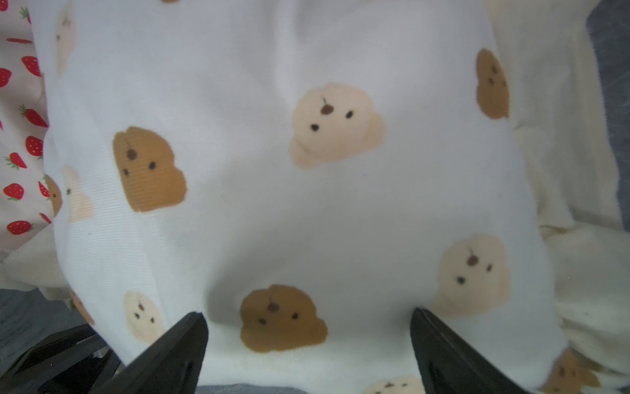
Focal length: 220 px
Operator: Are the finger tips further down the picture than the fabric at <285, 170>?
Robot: Yes.
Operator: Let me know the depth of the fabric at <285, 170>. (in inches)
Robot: 3.5 inches.
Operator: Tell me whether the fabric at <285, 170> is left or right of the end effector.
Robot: Left.
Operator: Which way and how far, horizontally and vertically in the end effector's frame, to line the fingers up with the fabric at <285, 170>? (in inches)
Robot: 0.4 inches left, 2.2 inches up.
